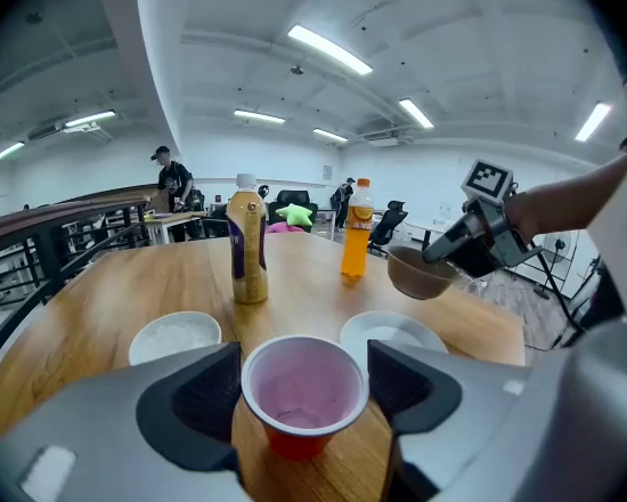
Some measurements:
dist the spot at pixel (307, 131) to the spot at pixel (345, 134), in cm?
134.9

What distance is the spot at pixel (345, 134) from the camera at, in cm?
527.9

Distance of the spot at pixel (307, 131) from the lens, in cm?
545.3

